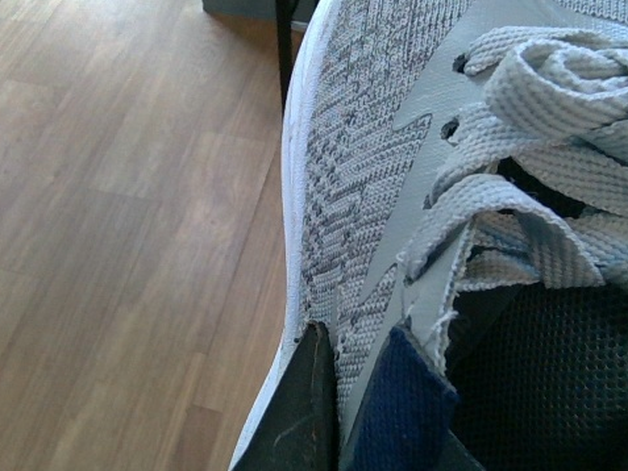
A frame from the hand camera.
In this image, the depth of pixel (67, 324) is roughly 68.7 centimetres.
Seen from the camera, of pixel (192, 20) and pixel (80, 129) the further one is pixel (192, 20).
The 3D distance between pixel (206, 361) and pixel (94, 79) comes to 56.0 centimetres.
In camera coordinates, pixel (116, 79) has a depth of 90.9 centimetres.
